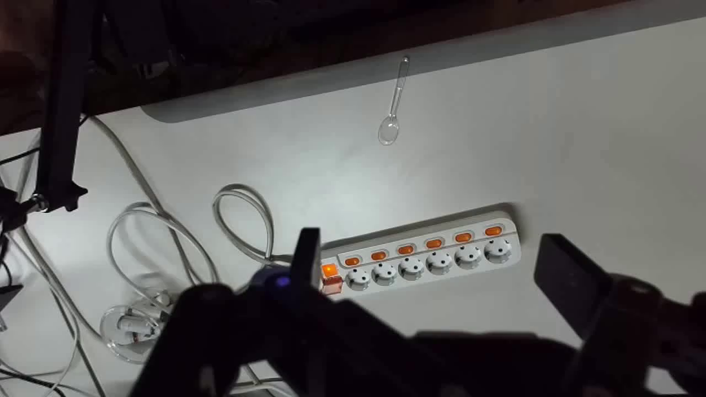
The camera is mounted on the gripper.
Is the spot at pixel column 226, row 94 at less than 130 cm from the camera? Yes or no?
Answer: Yes
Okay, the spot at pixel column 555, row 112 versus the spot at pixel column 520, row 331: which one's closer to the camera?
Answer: spot at pixel column 555, row 112
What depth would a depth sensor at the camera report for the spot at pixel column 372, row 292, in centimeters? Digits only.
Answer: 62.4
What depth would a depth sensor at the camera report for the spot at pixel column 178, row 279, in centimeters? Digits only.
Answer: 72.0
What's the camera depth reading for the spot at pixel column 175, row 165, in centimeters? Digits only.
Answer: 64.7
